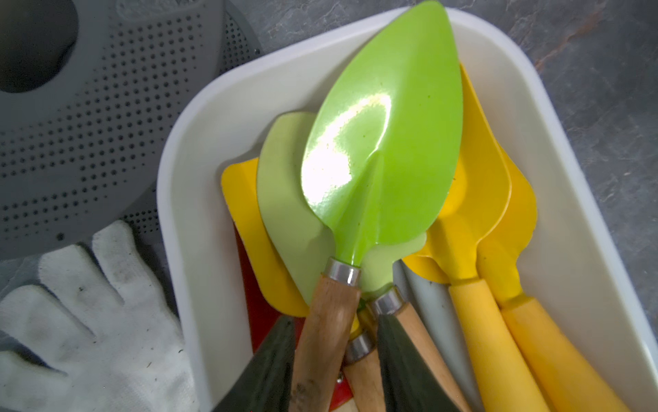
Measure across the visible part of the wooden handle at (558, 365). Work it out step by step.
Actual span: about 2.0 cm
Edge pixels: (539, 382), (577, 350)
Apparent span = sqrt((577 - 539)^2 + (382 - 350)^2) = 50 px
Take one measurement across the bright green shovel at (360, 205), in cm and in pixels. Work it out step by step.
Actual span: about 6.5 cm
Edge pixels: (302, 188), (429, 226)
Apparent span = sqrt((429 - 302)^2 + (226 - 188)^2) = 133 px
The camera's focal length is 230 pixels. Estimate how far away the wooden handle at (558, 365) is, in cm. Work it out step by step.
Depth = focal length * actual span / apparent span = 230 * 2.0 / 50 = 9.2 cm
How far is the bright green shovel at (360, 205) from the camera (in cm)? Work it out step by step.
Depth = focal length * actual span / apparent span = 230 * 6.5 / 133 = 11.2 cm
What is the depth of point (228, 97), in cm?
9.7
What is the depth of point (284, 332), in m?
0.085
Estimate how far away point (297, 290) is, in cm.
11.9
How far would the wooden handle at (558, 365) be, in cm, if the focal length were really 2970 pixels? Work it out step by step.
Depth = focal length * actual span / apparent span = 2970 * 2.0 / 50 = 118.8 cm
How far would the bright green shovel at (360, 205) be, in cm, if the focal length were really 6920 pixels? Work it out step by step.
Depth = focal length * actual span / apparent span = 6920 * 6.5 / 133 = 338.2 cm
